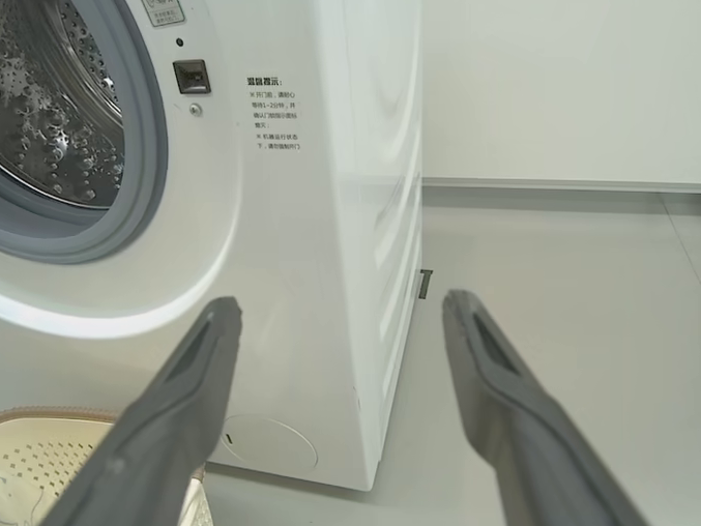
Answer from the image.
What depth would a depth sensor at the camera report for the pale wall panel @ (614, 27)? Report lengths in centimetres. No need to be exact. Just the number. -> 79
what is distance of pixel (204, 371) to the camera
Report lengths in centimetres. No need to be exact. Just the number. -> 9
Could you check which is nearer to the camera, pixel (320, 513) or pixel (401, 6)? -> pixel (401, 6)
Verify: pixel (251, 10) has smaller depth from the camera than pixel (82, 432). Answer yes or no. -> Yes.
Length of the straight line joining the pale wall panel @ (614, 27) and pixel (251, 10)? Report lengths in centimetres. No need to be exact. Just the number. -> 73
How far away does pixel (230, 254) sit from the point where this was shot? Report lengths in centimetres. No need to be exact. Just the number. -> 38
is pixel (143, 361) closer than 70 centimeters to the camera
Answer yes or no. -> Yes.
